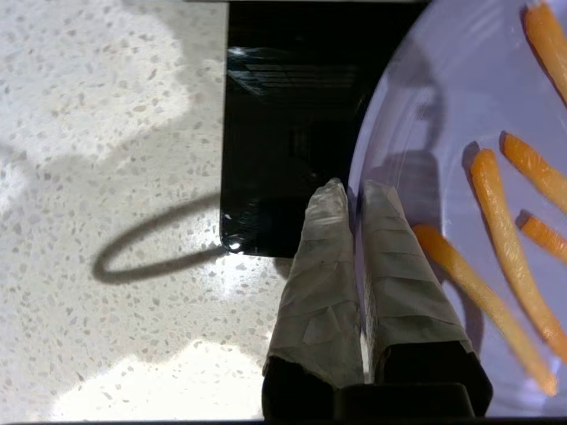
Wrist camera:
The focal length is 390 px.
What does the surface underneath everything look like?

Pale and speckled, like a stone countertop

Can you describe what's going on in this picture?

A gripper with two fingers wrapped in silvery tape reaches in from the bottom, with its tips at the rim of a purple plate. Several orange, stick-shaped pieces that look like fries or carrot sticks lie on the plate. To the left is a glossy black rectangular object on a pale speckled surface, with shadows falling across it.

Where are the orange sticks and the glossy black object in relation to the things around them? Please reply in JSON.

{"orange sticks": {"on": "purple plate"}, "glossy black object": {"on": "speckled surface", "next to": "purple plate"}}

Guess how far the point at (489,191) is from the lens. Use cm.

14.9

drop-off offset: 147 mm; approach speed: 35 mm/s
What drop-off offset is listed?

147 mm

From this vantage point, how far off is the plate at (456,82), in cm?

14.3

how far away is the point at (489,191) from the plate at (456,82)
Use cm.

4.5

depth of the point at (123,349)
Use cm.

18.8

